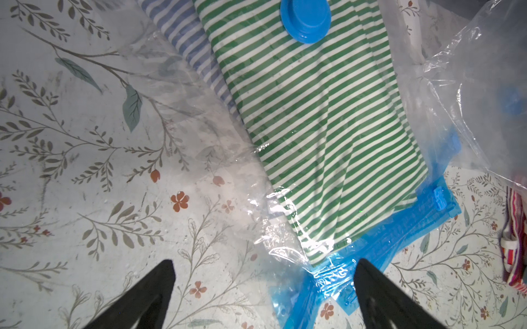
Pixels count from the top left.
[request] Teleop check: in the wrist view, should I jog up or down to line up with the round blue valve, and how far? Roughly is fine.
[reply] up: 13cm
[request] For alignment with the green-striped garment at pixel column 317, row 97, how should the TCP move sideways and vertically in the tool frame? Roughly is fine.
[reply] right: 6cm; up: 6cm
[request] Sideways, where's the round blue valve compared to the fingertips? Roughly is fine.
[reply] right: 4cm
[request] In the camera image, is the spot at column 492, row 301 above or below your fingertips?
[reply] below
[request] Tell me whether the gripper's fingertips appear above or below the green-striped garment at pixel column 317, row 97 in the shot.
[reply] below
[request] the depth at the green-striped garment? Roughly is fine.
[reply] 19cm
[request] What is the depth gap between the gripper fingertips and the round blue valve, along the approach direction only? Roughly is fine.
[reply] 15cm
